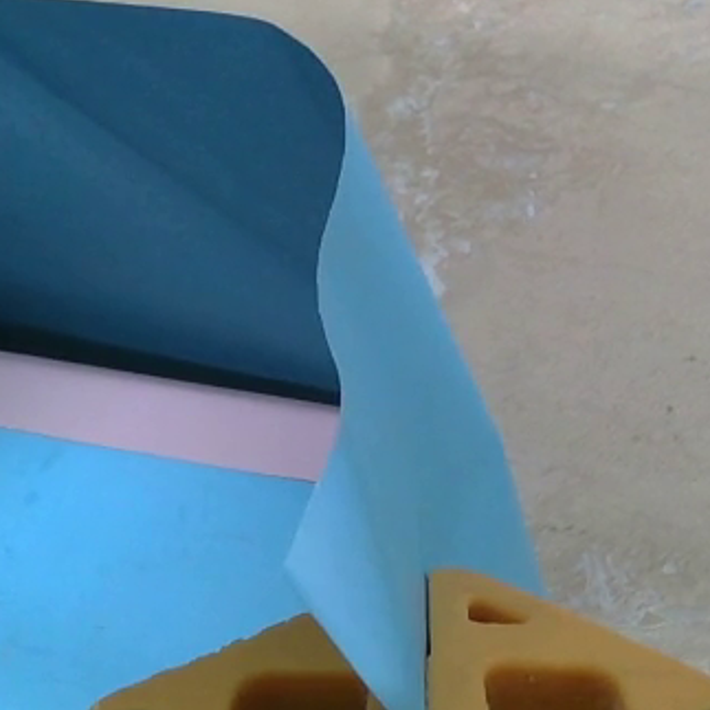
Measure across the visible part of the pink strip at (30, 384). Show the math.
True size ≈ 1.1 cm
Endpoints: (23, 430), (35, 358)
Size in the image = √((35 - 23)² + (430 - 358)²) = 73 px
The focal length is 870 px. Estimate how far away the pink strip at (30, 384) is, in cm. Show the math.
Distance = focal length × true size / size in the image = 870 × 1.1 / 73 = 13.1 cm
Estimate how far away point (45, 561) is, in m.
0.111
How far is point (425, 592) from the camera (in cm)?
8.6
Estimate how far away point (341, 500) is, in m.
0.065
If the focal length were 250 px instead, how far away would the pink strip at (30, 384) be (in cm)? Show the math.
Distance = focal length × true size / size in the image = 250 × 1.1 / 73 = 3.8 cm
